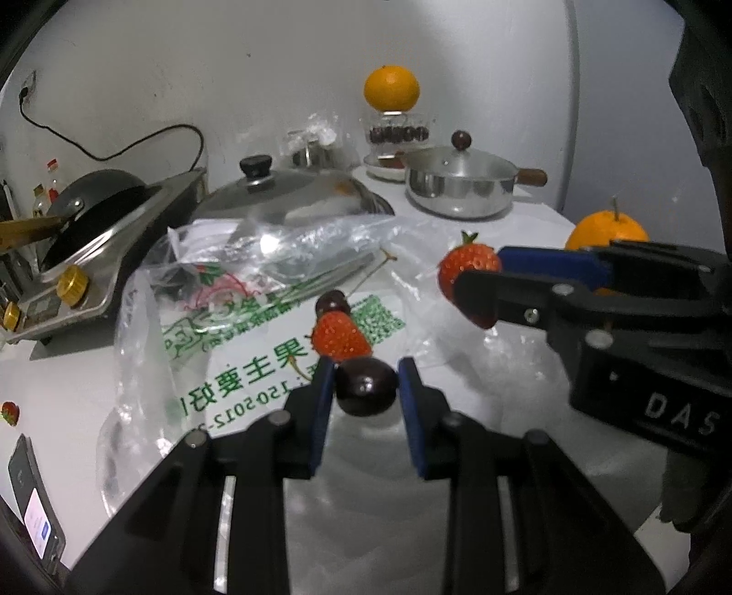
Estimate how far from the lens pixel [420, 533] is.
a: 54mm
b: 100mm
b
in the picture how much farther away pixel [540, 101] is than pixel [219, 433]
a: 208mm
b: 348mm
c: 583mm
b
Depth estimate for the dark cherry at pixel [366, 387], please.
a: 174mm
b: 111mm
b
